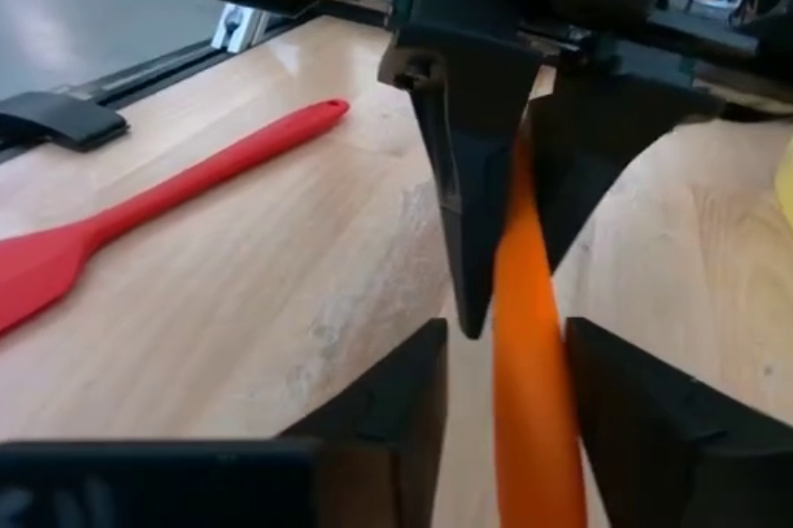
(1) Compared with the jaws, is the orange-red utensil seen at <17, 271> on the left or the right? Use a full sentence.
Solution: The lateral correction needed for the orange-red utensil seen at <17, 271> is to the left.
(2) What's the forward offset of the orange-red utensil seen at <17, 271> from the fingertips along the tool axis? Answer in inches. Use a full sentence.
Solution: For the fingertips to be even with the orange-red utensil seen at <17, 271>, the arm must advance 1.4 inches.
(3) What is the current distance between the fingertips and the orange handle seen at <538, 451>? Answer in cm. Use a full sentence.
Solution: The orange handle seen at <538, 451> lies roughly 3.0 centimetres from the fingertips.
